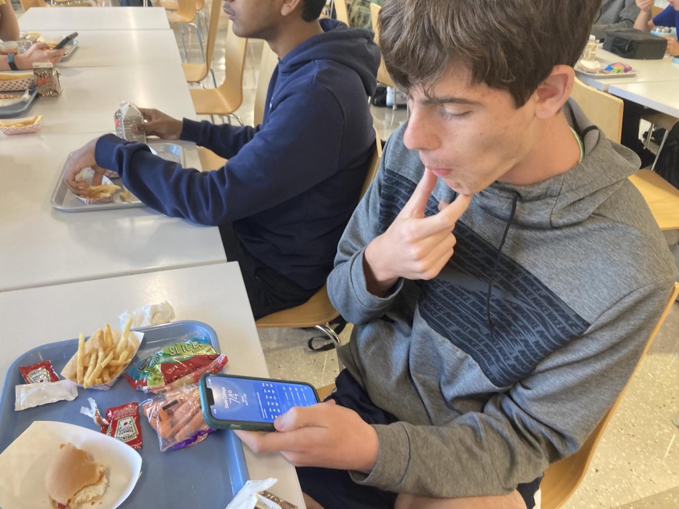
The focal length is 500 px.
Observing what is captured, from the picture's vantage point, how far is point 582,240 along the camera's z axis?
0.67 metres

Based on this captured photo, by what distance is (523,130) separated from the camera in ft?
2.05

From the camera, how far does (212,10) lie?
261 cm

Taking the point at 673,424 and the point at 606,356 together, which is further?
the point at 673,424

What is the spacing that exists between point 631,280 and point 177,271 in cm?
72

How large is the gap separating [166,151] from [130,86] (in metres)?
0.52

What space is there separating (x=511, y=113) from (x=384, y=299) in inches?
13.7

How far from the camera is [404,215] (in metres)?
0.74

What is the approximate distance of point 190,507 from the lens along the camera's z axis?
0.58 meters

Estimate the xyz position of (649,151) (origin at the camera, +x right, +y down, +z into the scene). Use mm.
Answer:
(1717, -571, 2758)

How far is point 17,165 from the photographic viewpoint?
1.19m

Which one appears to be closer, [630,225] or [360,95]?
[630,225]

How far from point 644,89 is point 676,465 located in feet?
4.95

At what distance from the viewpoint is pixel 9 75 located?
1538 mm

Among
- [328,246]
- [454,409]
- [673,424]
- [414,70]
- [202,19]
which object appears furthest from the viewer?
[202,19]

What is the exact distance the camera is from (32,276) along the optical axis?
875mm

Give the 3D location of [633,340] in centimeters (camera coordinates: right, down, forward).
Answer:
(38, 11, 64)

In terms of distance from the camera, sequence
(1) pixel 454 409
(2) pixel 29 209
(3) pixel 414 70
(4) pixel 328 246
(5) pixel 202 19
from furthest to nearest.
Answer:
(5) pixel 202 19 > (4) pixel 328 246 > (2) pixel 29 209 > (1) pixel 454 409 > (3) pixel 414 70

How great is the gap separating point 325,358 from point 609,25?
2915 mm

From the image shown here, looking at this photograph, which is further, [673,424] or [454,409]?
[673,424]

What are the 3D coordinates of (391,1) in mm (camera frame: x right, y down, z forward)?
(63, -309, 609)

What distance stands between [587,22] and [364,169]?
2.35 feet

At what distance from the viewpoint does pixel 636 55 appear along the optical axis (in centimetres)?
256
